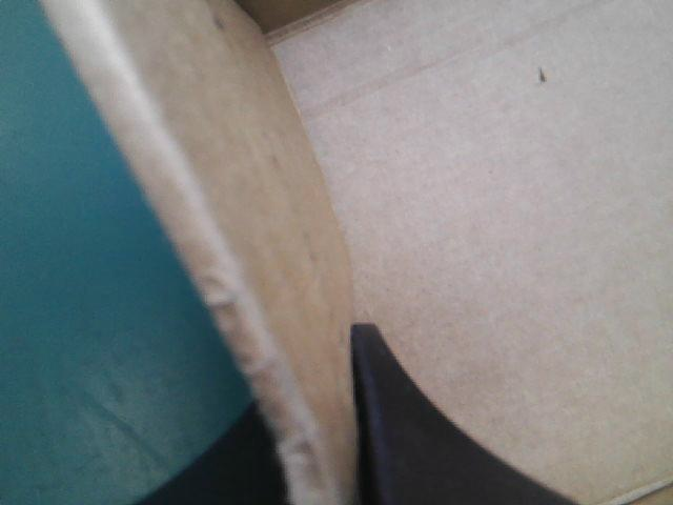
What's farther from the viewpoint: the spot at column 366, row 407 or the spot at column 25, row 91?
the spot at column 25, row 91
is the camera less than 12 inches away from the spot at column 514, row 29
yep
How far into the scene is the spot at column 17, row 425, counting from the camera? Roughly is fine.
7 inches
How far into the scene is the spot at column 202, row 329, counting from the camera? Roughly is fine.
7 inches
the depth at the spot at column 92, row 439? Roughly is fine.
7 inches
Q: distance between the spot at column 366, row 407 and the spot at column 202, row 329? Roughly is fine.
4 inches
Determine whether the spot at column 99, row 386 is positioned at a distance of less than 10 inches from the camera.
yep
